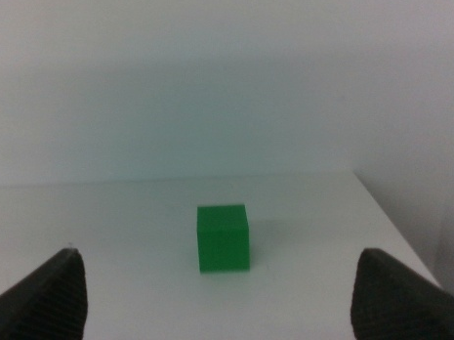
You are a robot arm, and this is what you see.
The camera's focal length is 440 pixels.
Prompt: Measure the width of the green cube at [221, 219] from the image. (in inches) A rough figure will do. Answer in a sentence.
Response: The breadth of the green cube at [221, 219] is about 2 in.

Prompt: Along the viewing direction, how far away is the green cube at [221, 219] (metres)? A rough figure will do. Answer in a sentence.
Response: The depth of the green cube at [221, 219] is 0.44 m.

